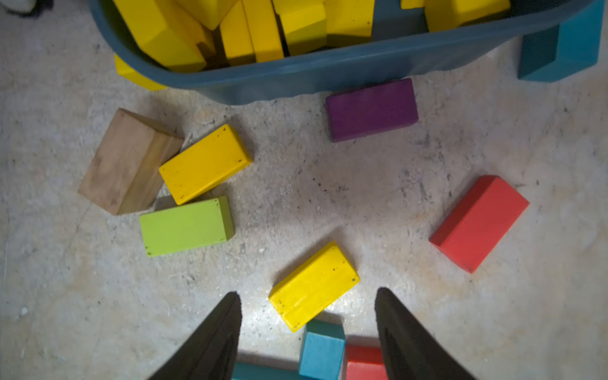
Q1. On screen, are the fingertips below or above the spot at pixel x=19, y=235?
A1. below

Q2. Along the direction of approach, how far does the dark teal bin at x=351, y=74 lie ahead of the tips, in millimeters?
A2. 78

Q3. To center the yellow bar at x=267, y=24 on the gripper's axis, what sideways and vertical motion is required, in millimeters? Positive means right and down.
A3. -23, -110

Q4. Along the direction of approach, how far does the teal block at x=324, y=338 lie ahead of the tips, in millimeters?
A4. 26

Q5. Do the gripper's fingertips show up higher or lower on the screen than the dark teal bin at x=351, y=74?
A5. lower

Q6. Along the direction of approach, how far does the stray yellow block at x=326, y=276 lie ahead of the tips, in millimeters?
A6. 44

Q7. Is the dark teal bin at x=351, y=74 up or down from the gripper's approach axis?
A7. up

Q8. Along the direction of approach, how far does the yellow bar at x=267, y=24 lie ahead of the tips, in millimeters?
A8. 77

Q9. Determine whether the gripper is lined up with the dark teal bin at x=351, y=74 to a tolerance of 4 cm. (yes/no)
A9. no

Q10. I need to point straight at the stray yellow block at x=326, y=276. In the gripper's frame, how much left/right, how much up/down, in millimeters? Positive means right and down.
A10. 13, 30

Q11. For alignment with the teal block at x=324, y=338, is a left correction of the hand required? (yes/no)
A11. no

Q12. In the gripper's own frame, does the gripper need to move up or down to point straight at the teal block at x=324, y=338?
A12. down

